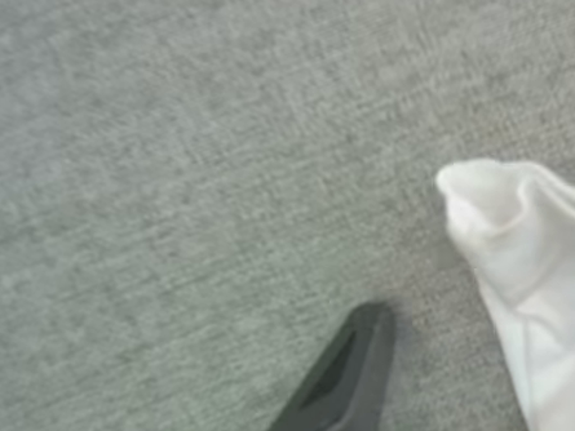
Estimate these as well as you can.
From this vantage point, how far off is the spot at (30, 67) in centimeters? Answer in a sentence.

From where the picture was taken, the spot at (30, 67) is about 10.9 cm away.

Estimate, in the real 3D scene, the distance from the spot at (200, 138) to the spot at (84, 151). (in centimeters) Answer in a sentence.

The spot at (200, 138) and the spot at (84, 151) sit about 1.7 cm from each other.

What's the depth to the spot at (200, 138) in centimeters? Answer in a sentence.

Looking through the camera, the spot at (200, 138) is about 10.3 cm away.

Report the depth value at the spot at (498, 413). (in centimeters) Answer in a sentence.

The spot at (498, 413) sits 9.2 cm from the camera.

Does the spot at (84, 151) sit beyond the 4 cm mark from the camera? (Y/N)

Y

